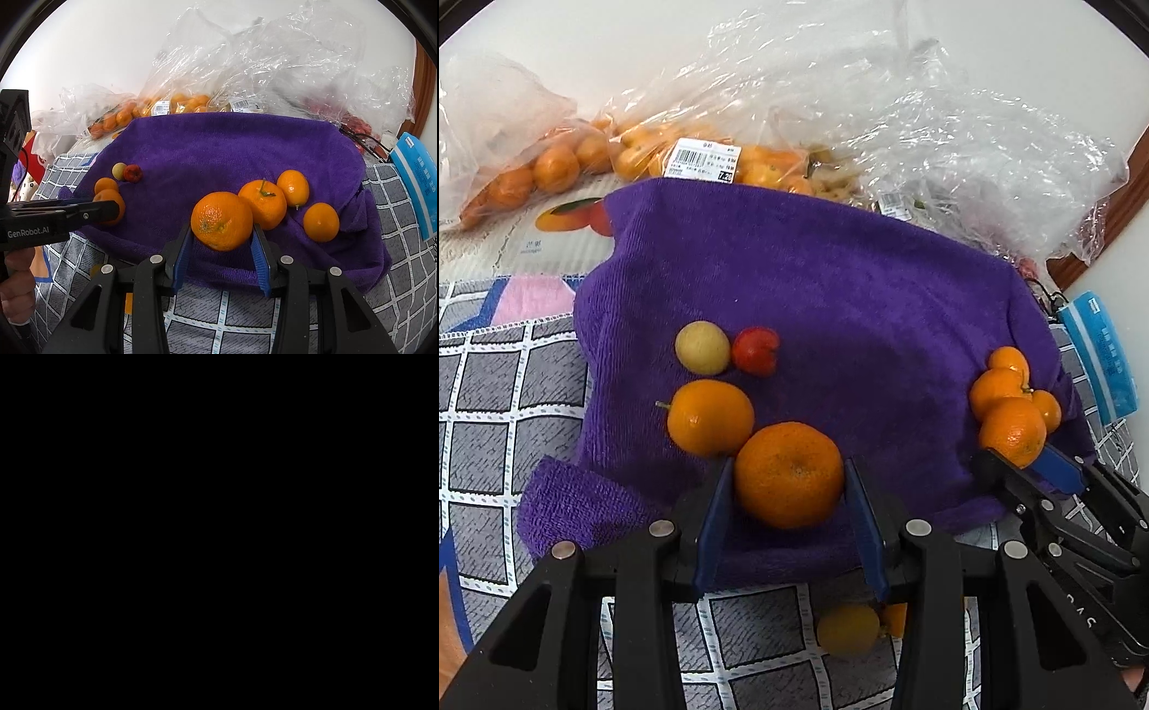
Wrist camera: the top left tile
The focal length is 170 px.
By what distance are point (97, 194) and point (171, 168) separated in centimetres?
9.7

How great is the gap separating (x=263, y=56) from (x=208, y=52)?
11.2cm

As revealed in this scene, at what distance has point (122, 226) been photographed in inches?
6.10

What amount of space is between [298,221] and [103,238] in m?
0.174

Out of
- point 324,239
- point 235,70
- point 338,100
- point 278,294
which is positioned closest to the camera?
point 278,294

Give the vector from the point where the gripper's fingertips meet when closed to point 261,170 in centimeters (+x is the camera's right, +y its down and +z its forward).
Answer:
(4.5, -5.5, 6.0)

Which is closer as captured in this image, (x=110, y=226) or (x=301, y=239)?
(x=301, y=239)

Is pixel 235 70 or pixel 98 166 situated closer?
pixel 98 166

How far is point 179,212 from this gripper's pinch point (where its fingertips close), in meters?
0.056

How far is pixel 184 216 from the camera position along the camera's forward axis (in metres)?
0.160

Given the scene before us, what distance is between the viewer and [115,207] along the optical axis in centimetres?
13.8

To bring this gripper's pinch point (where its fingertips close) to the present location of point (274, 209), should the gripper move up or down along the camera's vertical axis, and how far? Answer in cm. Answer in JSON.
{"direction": "up", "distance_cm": 1.9}

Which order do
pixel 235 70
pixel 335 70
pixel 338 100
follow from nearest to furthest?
pixel 335 70, pixel 338 100, pixel 235 70

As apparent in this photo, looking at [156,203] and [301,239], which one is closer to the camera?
[301,239]

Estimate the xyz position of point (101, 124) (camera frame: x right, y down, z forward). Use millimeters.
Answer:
(-286, -146, 310)

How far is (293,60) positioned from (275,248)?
23.0 centimetres

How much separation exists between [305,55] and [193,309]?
0.304 metres

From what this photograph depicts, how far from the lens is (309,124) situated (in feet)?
0.655

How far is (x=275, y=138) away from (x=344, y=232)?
0.152 metres

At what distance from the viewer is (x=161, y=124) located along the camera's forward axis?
0.245m

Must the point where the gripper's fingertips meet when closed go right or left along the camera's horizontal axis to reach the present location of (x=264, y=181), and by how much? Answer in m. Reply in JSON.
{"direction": "right", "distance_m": 0.033}

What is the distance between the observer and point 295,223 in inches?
5.46

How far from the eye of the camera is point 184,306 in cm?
10.7

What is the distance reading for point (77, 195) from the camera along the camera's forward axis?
15.2cm

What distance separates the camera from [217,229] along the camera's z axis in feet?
0.325

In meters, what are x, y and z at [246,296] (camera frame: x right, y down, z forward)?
(0.019, 0.087, 0.109)

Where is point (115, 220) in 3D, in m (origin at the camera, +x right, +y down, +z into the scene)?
(-0.106, 0.035, 0.141)
